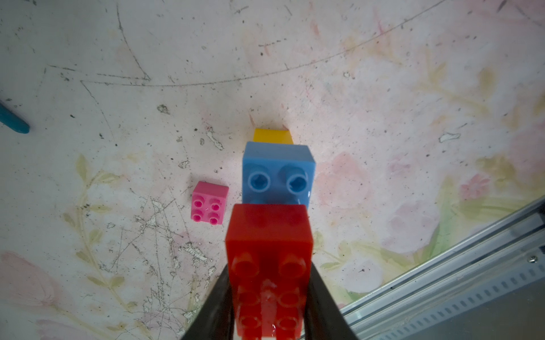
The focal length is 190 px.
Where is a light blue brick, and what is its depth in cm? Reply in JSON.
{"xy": [279, 167], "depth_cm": 8.2}
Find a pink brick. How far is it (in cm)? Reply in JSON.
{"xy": [209, 201], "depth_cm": 18.2}
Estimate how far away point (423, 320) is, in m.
0.295
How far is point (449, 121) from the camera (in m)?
0.170
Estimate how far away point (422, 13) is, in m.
0.137
